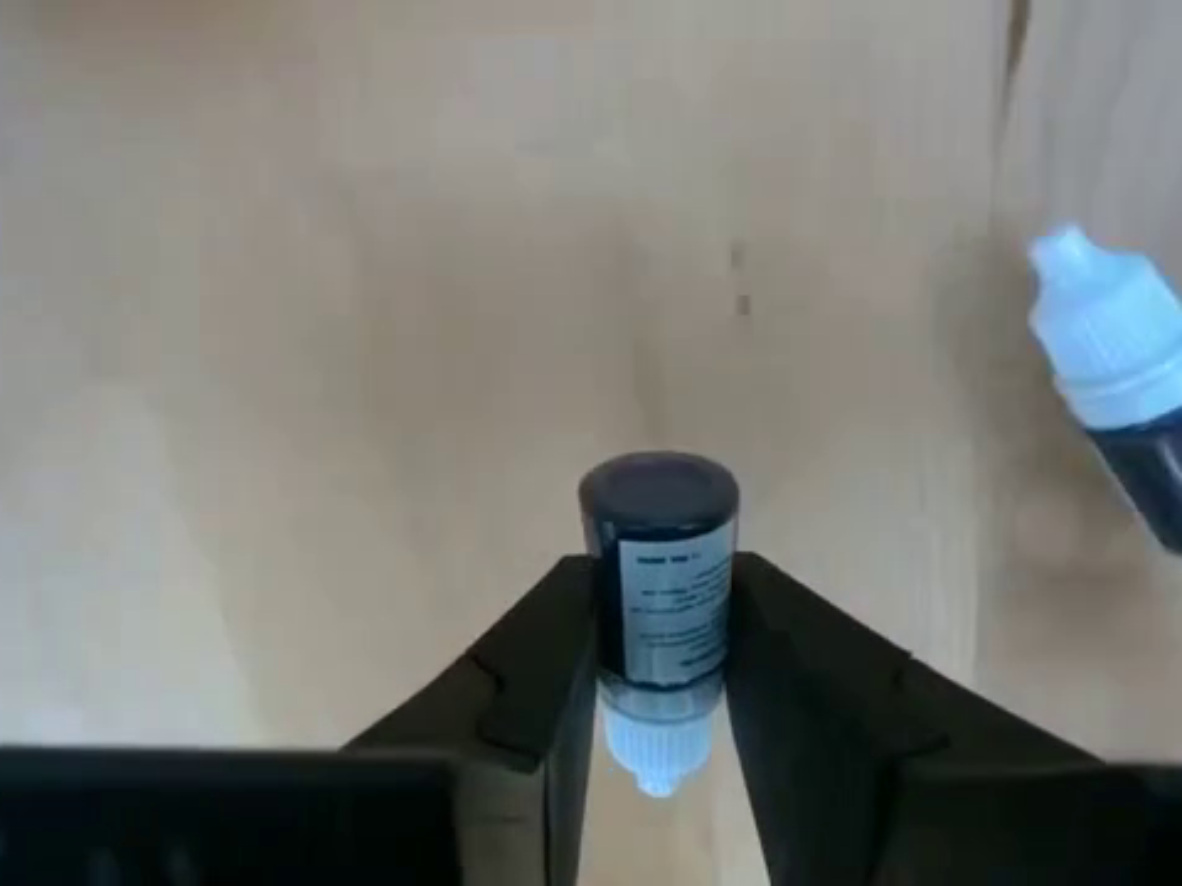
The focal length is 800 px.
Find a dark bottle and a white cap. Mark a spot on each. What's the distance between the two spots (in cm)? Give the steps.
Dark bottle: at (1163, 402), depth ~ 9.6 cm
White cap: at (1136, 355), depth ~ 9.6 cm
Gap in the image plane ~ 0.7 cm
Depth gap = 9.6 - 9.6 = 0.0 cm
Total distance = sqrt(gap in the image plane**2 + depth gap**2) = sqrt(0.7**2 + 0.0**2) = 0.7 cm
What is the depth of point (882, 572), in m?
0.129
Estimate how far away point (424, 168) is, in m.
0.119
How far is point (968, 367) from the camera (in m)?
0.116
